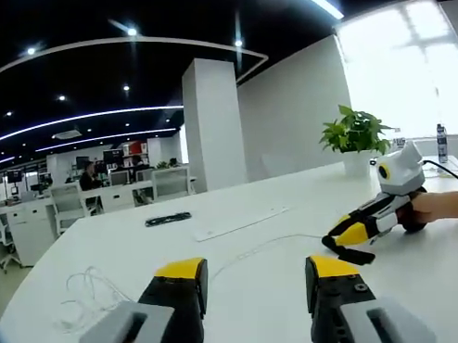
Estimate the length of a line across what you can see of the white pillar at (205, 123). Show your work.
Physical span ~ 82.1 cm
Edges: (186, 126), (240, 120)
Span in the image = sqrt((240 - 186)**2 + (126 - 120)**2) = 54 px
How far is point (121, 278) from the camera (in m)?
0.23
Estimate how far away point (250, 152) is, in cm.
383.8
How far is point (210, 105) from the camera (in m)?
2.69
